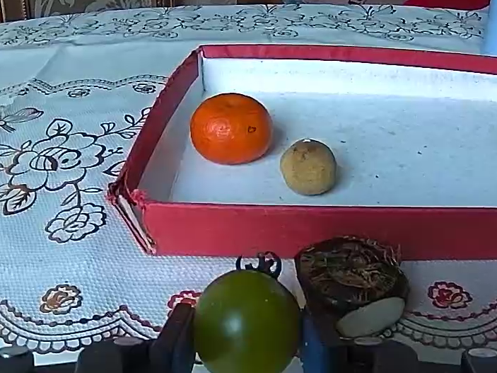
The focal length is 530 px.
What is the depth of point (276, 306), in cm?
14.0
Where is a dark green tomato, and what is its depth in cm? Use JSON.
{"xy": [246, 328], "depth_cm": 13.6}
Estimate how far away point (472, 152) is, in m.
0.305
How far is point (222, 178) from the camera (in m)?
0.282
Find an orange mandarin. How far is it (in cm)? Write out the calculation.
Position in the image: (231, 129)
Endpoints: (189, 129), (272, 129)
Size in pixels = 272 - 189 = 83 px
Physical size ~ 4.5 cm
Depth = focal length * physical size / size in pixels = 530 * 4.5 / 83 = 28.7 cm
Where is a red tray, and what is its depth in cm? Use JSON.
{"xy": [430, 228], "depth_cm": 21.1}
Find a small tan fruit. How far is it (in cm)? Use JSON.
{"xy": [307, 165], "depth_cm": 25.5}
